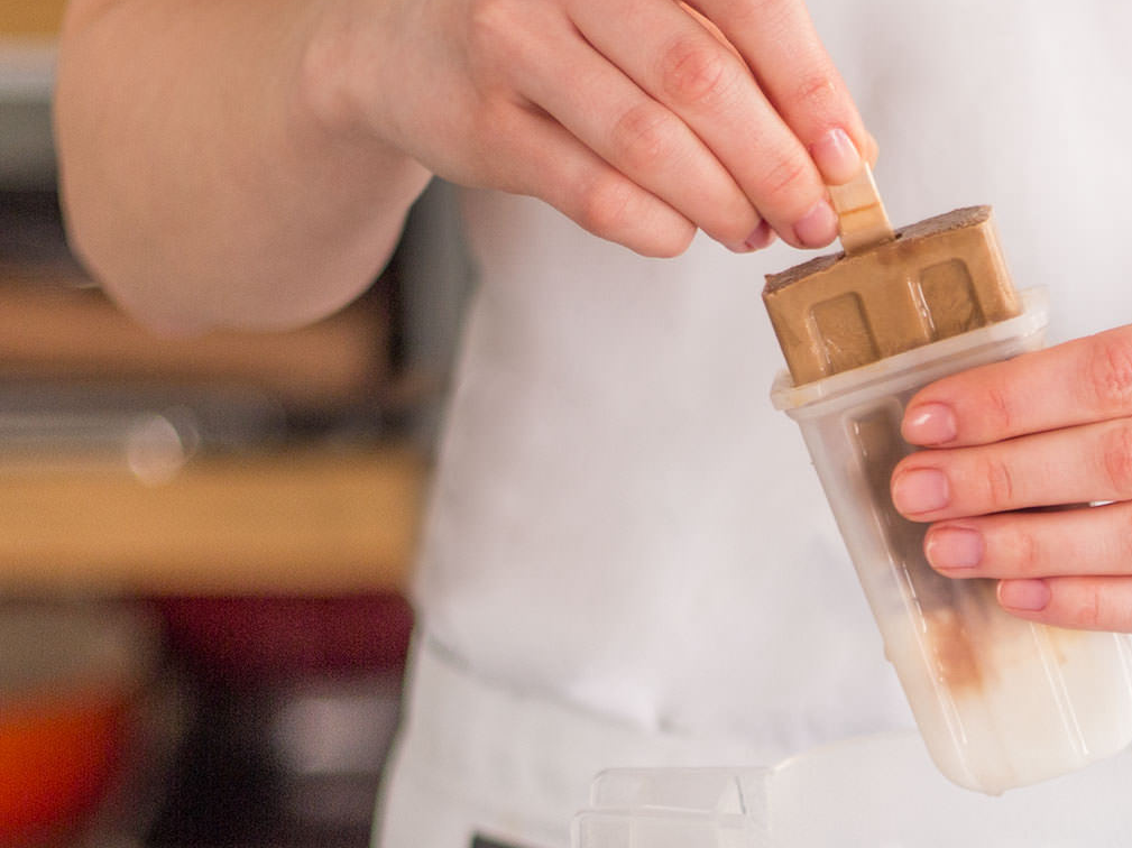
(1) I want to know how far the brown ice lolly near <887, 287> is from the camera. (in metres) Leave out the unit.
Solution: 0.831
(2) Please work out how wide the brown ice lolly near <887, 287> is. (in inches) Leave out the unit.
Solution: 2.2
